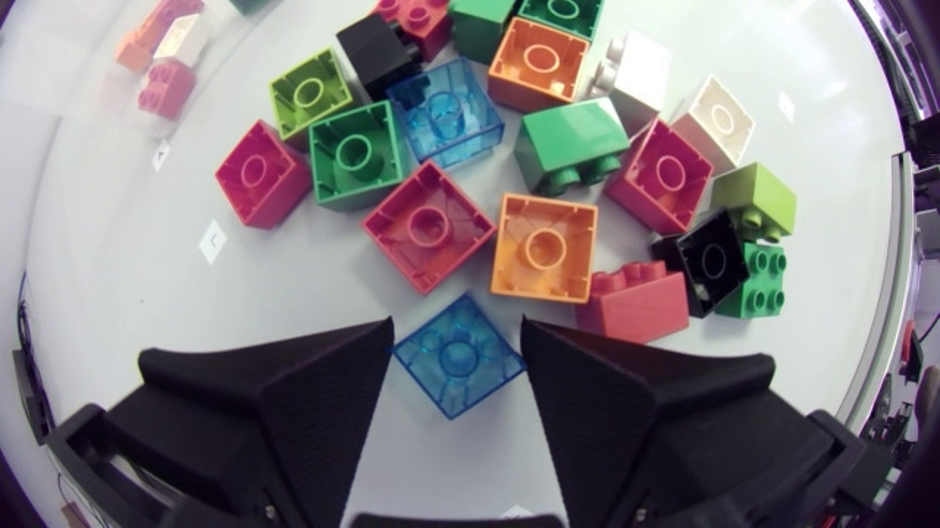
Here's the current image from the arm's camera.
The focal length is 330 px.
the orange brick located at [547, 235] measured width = 0.031 meters.
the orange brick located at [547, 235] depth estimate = 0.104 meters.
